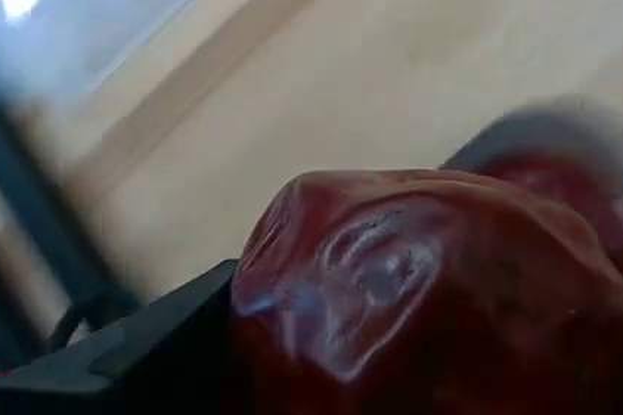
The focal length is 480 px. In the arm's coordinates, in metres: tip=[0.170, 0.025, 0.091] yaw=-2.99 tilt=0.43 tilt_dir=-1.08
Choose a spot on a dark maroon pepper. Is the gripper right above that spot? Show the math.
Dark maroon pepper: at (428, 313)
Where the gripper would land: (410, 281)
Offset right in the image ≈ 0.005 m
Offset up in the image ≈ 0.001 m
Image right, in the arm's axes = (cos(yaw), sin(yaw)) = (cos(-2.99), sin(-2.99)) = (-0.989, -0.151)
Image up, in the arm's axes = (-sin(yaw), cos(yaw)) = (0.151, -0.989)
Move = offset right × image right + offset up × image up = 0.005 × (-0.989, -0.151) + 0.001 × (0.151, -0.989) = (-0.005, -0.002) m
Goal = tip + move = (0.170, 0.025) + (-0.005, -0.002) = (0.165, 0.023) m
Distance to move = √((-0.005)² + (-0.002)²) = 0.005 m
Lined up (within 0.02 m)? 0.005 < 0.02, so yes
